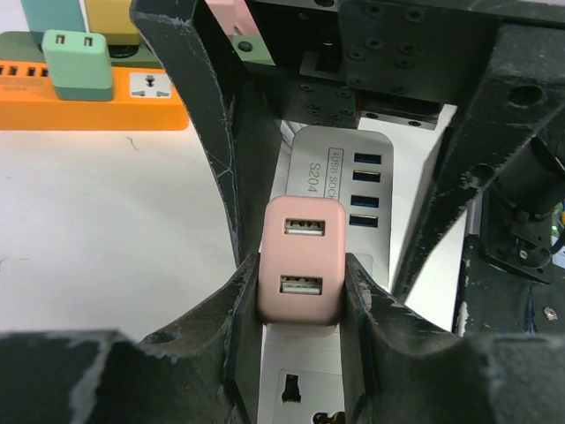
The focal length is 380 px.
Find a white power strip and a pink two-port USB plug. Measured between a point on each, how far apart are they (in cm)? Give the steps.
White power strip: at (302, 389), depth ≈ 14.7 cm
Pink two-port USB plug: at (300, 260), depth ≈ 11.2 cm
Offset across the image ≈ 5.4 cm
Depth offset = 14.7 − 11.2 = 3.5 cm
Straight-line distance = √(offset across the image² + depth offset²) = √(5.4² + 3.5²) = 6.4 cm
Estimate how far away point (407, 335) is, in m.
0.073
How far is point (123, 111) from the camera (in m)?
0.320
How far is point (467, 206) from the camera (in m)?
0.129
